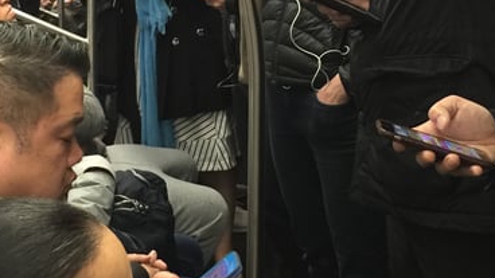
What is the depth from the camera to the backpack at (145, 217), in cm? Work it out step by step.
Edges: (141, 170), (141, 254)
Actual size parallel to the image plane ≈ 22.1 cm
Size in pixels = 254 - 170 = 84 px
Focal length ≈ 930 px
Depth = focal length × actual size / size in pixels = 930 × 22.1 / 84 = 244.7 cm
